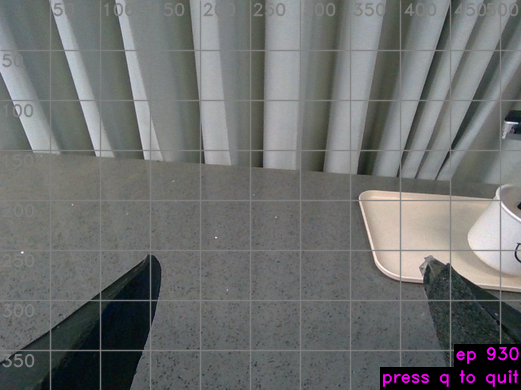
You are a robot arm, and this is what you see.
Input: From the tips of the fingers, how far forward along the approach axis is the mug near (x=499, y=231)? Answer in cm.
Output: Roughly 23 cm.
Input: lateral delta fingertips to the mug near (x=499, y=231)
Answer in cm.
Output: Right: 28 cm.
